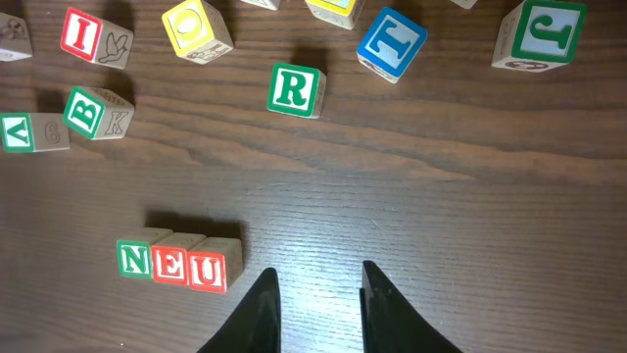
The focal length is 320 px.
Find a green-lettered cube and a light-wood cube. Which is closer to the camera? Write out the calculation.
Green-lettered cube: at (299, 81), depth ~ 19.5 cm
Light-wood cube: at (96, 40), depth ~ 21.9 cm
Depths: 19.5 < 21.9
Closer to the camera: green-lettered cube
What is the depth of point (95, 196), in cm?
27.6
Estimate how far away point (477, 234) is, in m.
0.217
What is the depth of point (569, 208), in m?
0.203
